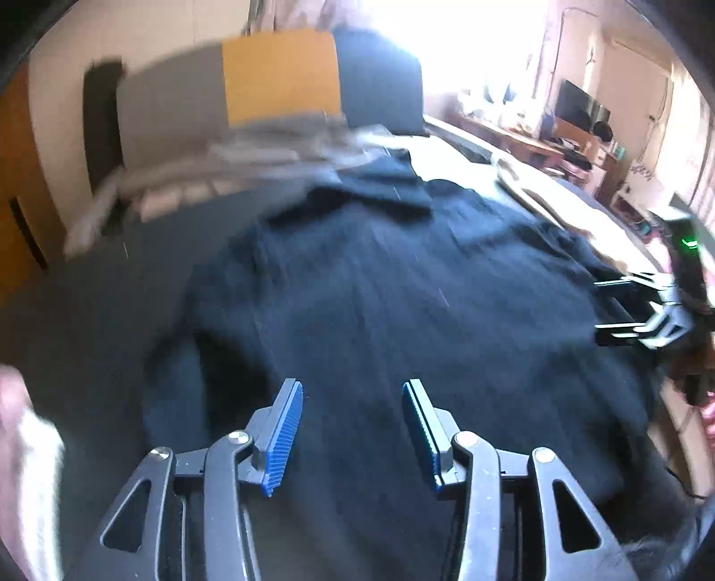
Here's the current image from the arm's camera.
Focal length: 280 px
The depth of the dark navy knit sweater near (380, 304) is 232mm.
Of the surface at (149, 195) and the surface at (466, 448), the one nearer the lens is the surface at (466, 448).
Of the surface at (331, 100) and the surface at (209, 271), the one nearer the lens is the surface at (209, 271).
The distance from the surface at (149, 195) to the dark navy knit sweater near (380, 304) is 706mm.
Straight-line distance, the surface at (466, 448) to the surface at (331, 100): 1011mm.
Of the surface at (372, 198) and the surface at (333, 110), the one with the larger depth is the surface at (333, 110).
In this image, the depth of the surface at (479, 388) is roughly 186mm.
